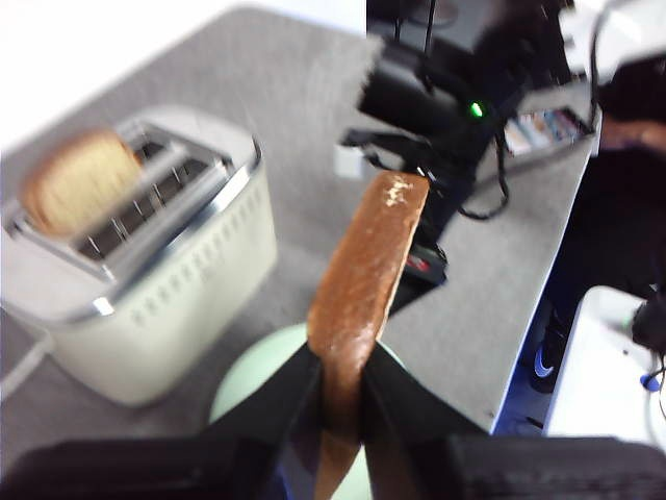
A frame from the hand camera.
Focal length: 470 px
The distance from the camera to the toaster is 36 cm.
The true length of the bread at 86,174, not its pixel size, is 10 cm.
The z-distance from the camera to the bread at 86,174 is 40 cm.
